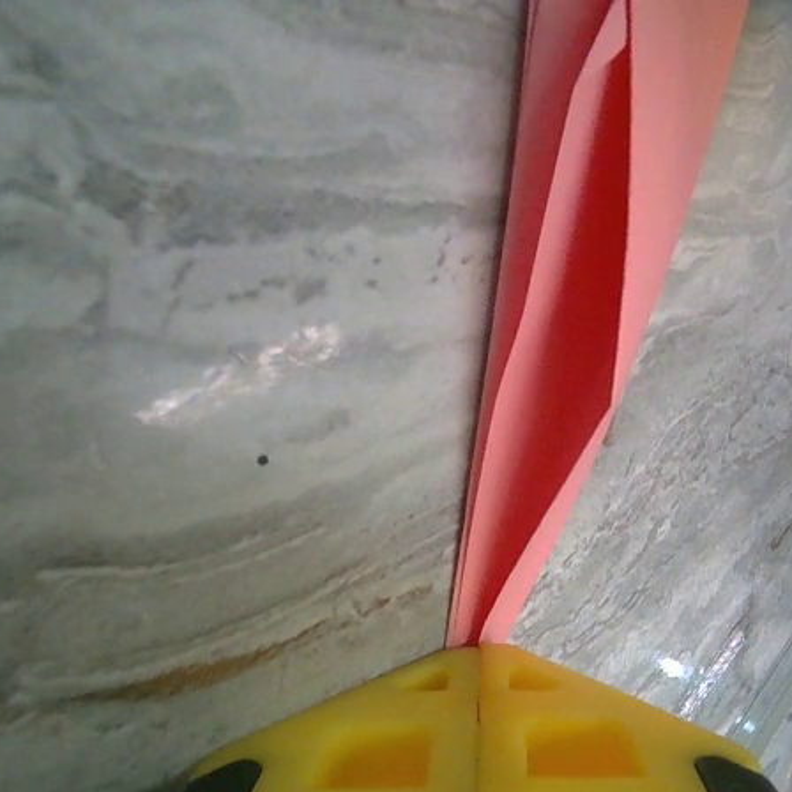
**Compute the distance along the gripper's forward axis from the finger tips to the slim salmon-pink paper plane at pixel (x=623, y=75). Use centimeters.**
Estimated 1.0 centimeters.

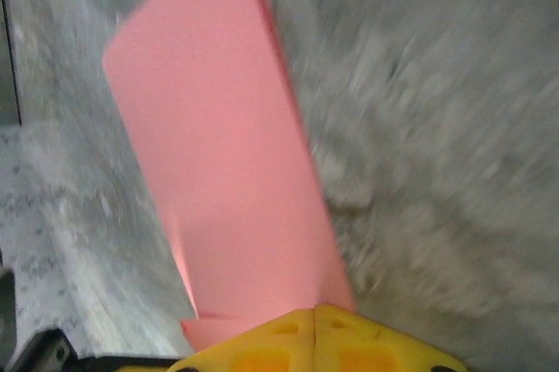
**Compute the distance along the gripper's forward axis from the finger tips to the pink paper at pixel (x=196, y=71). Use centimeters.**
Estimated 4.0 centimeters.

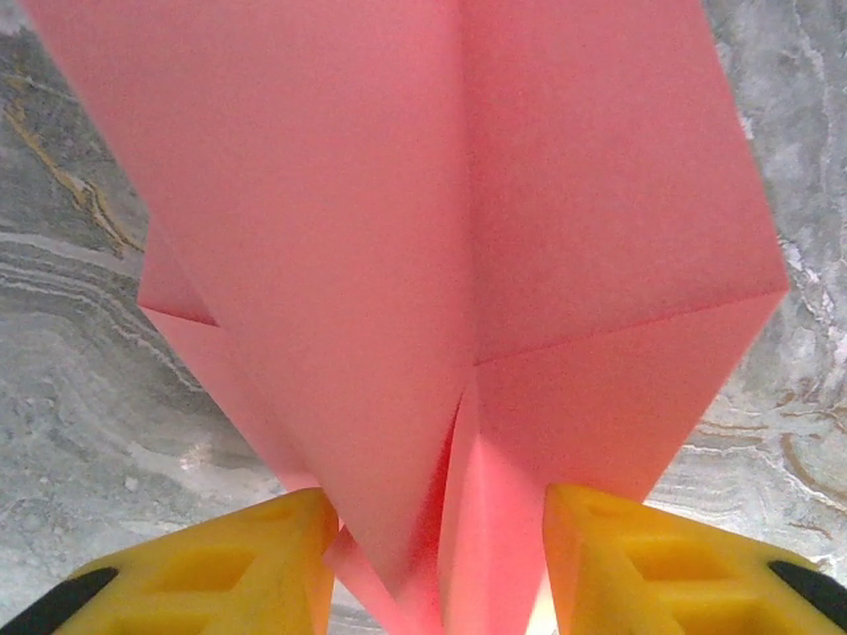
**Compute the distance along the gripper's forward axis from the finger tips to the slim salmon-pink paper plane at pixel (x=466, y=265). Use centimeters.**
Estimated 1.8 centimeters.

